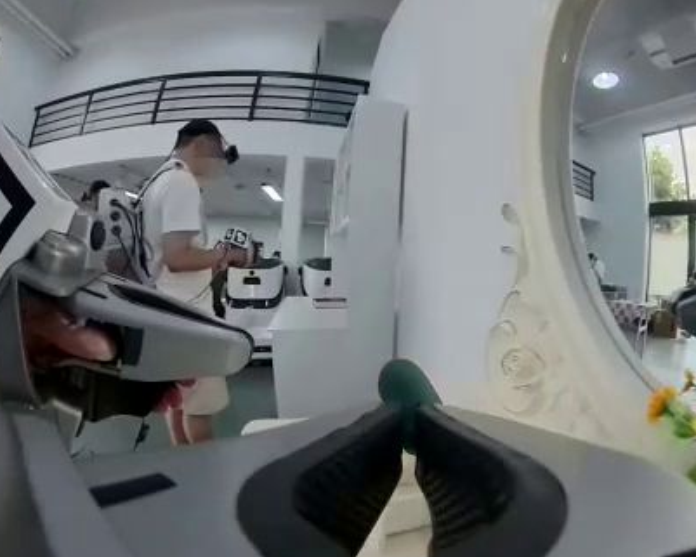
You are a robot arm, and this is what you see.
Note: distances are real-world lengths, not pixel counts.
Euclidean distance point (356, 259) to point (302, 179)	7.3 ft
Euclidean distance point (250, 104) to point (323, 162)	4.0 ft
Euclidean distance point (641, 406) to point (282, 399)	4.3 ft
